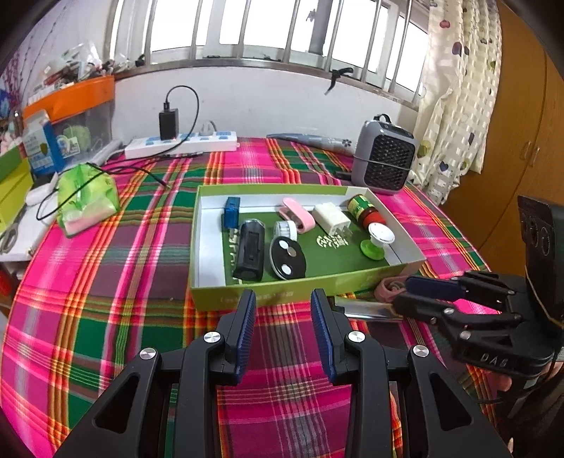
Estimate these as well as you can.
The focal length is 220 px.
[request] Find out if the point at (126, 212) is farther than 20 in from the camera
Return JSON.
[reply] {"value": false}
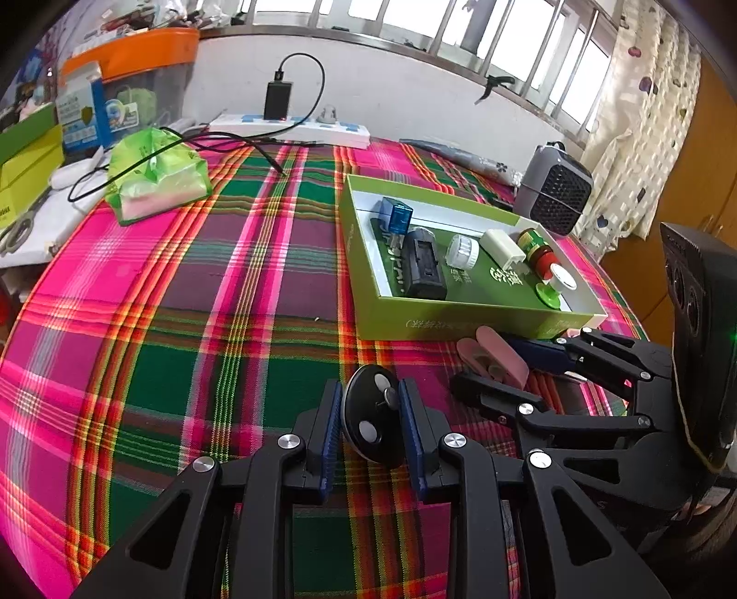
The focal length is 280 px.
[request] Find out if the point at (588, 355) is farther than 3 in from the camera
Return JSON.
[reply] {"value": true}
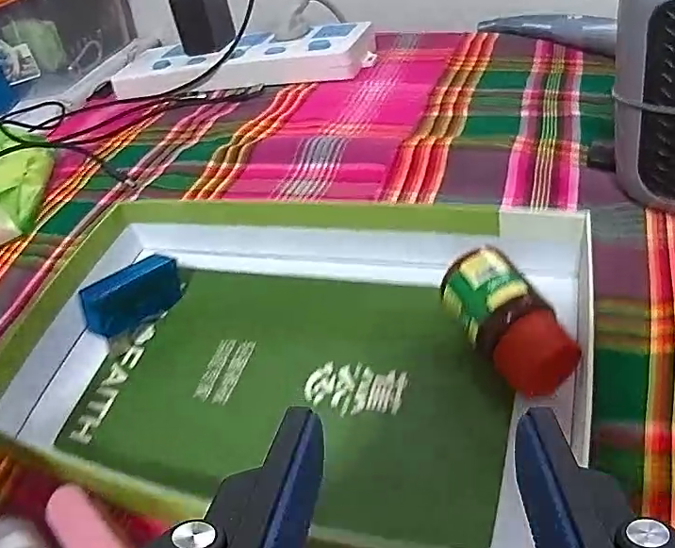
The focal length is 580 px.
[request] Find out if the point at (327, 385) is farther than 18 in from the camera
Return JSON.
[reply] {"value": false}
